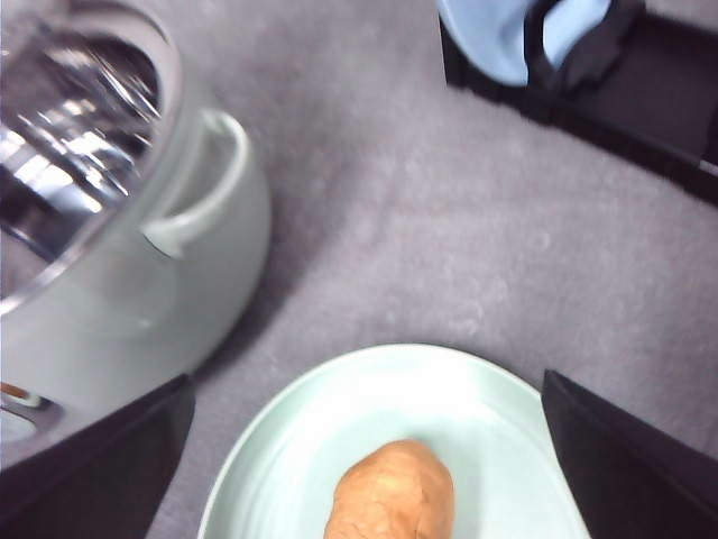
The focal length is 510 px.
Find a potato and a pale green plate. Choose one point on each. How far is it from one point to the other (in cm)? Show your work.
Potato: pixel (395, 494), depth ≈ 21.3 cm
Pale green plate: pixel (444, 398), depth ≈ 27.5 cm
Difference across the image ≈ 3.9 cm
Depth difference = 27.5 - 21.3 = 6.2 cm
Straight-line distance = √(difference across the image² + depth difference²) = √(3.9² + 6.2²) = 7.3 cm
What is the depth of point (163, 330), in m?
0.264
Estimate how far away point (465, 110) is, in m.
0.385
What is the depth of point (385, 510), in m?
0.210
